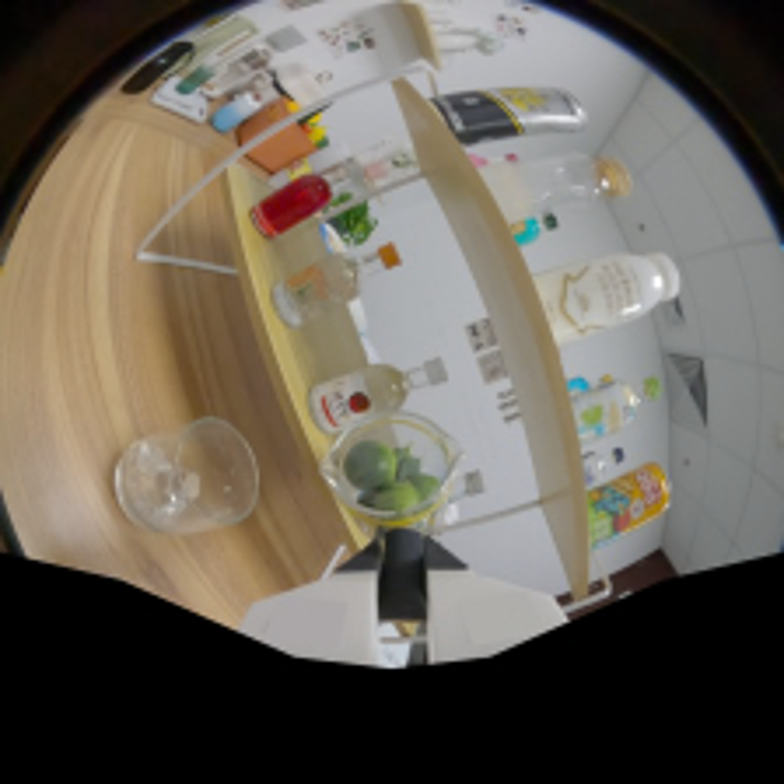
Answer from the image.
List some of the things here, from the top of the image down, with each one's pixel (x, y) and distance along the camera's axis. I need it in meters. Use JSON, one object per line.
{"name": "brown box", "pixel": [292, 145], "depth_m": 0.515}
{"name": "clear glass bottle", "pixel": [523, 190], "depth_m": 0.160}
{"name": "red bottle", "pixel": [299, 201], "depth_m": 0.198}
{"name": "green plant", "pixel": [355, 225], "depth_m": 1.258}
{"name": "clear glass bottle", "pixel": [337, 278], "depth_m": 0.198}
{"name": "white bottle", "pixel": [596, 295], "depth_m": 0.159}
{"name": "wooden shelf", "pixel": [523, 330], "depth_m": 0.192}
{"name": "clear glass bottle", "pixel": [337, 404], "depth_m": 0.208}
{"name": "clear glass bottle", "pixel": [603, 411], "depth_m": 0.177}
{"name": "clear glass cup", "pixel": [201, 474], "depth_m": 0.182}

